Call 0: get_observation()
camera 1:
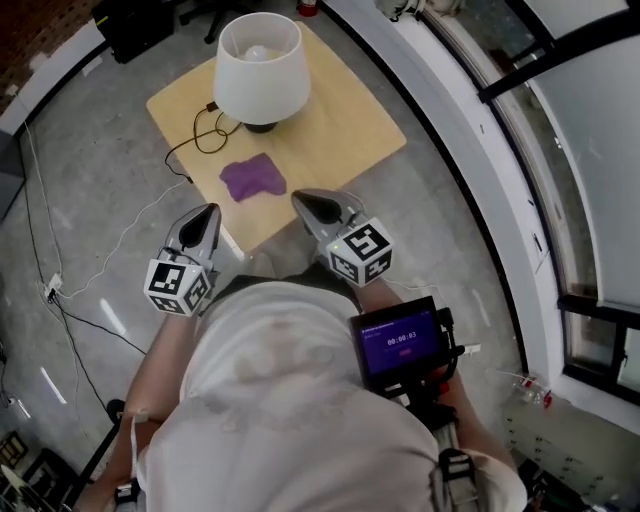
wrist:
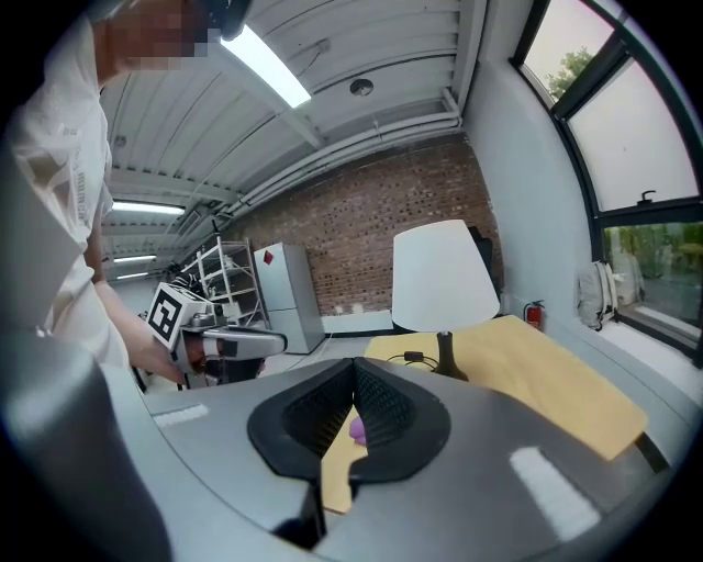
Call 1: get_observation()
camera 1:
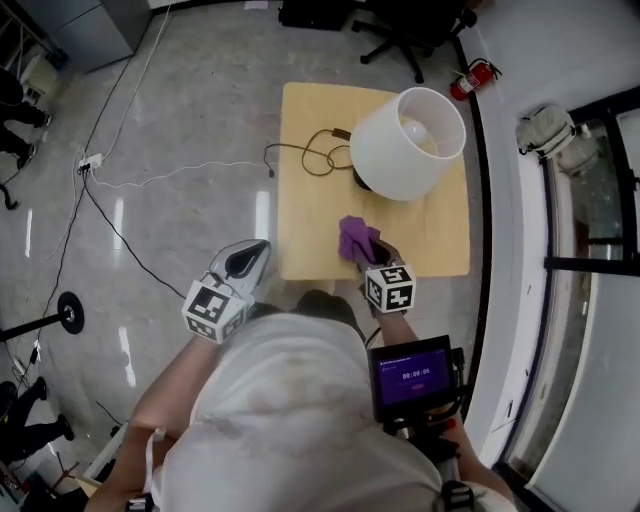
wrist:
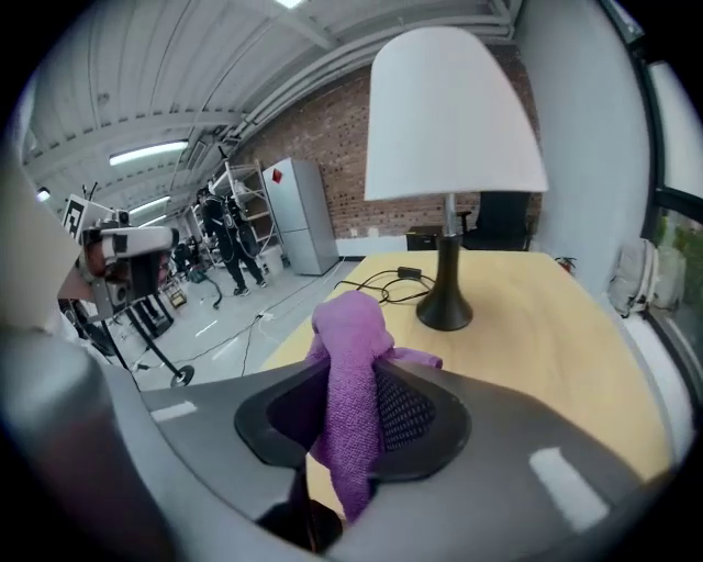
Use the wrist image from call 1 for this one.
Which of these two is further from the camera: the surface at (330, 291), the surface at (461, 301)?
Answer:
The surface at (330, 291)
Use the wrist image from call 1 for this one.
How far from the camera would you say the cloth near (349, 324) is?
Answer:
0.11 m
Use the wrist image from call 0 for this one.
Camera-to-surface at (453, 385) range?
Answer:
0.06 m
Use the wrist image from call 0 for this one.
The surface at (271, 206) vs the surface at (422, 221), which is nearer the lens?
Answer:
The surface at (422, 221)
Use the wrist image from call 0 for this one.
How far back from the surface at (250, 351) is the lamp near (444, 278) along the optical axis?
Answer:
0.05 m
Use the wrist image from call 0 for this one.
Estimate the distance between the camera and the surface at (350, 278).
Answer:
2.33 m
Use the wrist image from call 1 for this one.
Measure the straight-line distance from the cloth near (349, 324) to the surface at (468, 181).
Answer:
0.12 m
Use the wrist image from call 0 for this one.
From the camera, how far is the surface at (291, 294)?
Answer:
1.98 m
